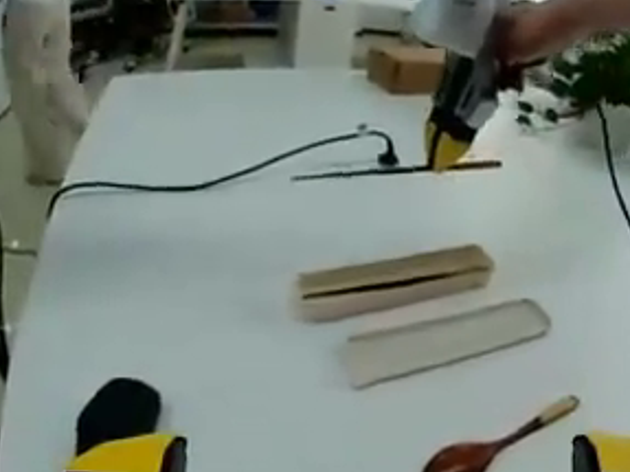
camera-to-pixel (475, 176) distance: 758 millimeters.
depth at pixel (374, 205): 655 millimeters.
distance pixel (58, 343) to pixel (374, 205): 450 millimeters.
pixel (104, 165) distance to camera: 704 millimeters.
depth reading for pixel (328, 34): 2885 millimeters.
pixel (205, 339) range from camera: 437 millimeters.
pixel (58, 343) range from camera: 411 millimeters.
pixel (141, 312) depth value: 457 millimeters.
